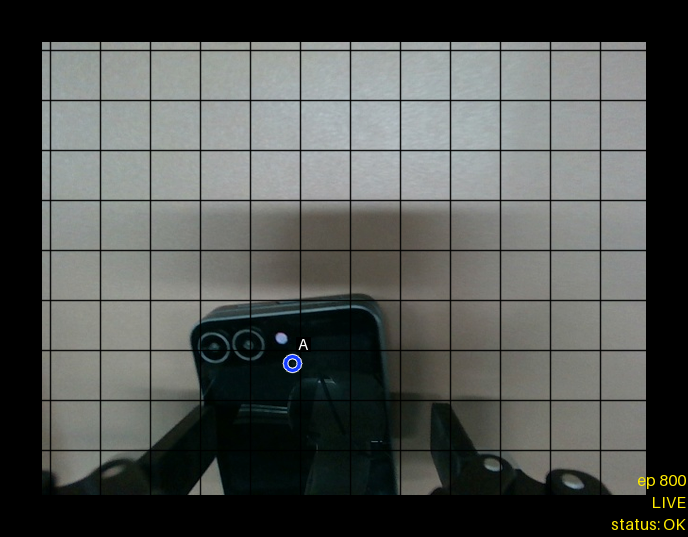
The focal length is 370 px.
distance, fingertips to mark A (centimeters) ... 4.3
